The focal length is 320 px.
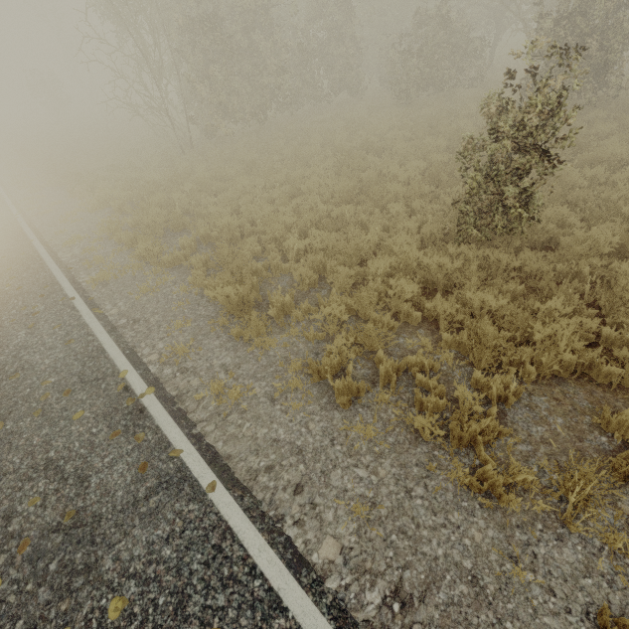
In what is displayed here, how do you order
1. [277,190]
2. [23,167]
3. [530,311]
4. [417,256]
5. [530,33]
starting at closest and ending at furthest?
1. [530,311]
2. [417,256]
3. [277,190]
4. [530,33]
5. [23,167]

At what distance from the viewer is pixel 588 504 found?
9.39 feet

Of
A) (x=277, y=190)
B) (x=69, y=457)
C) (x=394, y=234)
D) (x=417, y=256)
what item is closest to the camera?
(x=69, y=457)

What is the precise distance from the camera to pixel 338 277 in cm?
607

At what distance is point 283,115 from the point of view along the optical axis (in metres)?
18.3

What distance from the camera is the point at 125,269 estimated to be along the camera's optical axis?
25.7 feet

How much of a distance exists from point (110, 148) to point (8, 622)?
22.8m

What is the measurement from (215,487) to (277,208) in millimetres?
7671

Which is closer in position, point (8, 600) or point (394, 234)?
point (8, 600)

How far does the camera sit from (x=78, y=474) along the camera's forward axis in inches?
147

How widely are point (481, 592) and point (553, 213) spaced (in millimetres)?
6750

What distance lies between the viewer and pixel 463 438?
3487mm

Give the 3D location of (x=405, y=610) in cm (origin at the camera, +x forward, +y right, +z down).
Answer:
(264, 76, 247)

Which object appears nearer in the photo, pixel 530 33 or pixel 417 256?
pixel 417 256

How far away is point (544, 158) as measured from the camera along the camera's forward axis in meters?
4.19

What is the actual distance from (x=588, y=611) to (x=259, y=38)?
19.6 meters

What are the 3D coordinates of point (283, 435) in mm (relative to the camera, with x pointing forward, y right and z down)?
(3991, -386, 1528)

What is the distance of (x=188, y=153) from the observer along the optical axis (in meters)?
14.8

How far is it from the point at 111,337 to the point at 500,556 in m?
6.29

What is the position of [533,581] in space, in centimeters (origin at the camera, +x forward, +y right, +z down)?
(268, 185, 227)

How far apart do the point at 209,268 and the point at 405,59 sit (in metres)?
16.3
